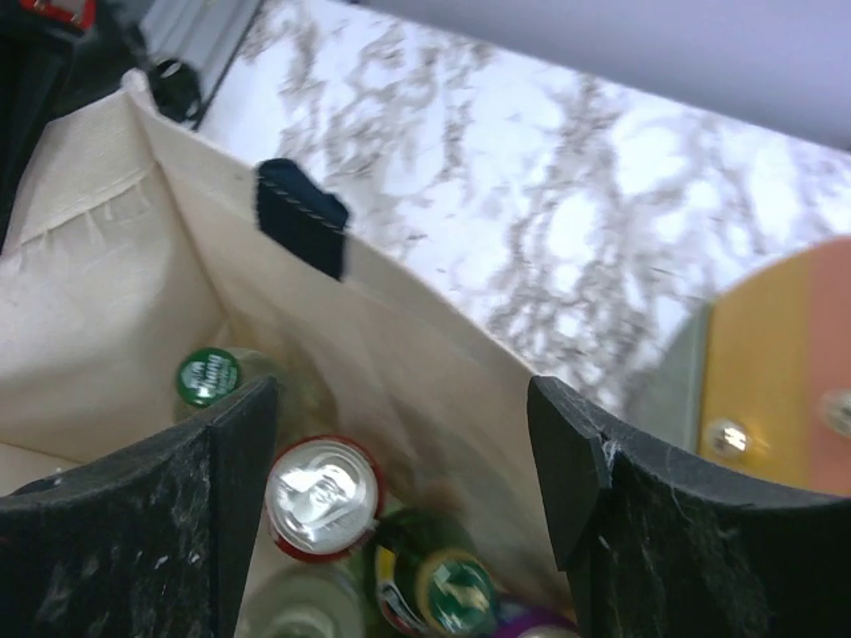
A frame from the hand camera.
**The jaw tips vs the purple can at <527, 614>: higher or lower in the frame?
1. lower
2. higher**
2

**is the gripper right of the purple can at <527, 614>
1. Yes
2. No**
2

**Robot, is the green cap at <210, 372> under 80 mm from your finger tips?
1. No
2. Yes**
1

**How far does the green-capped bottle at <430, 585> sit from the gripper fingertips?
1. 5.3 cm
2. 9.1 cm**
2

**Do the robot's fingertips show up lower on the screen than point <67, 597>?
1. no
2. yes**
1

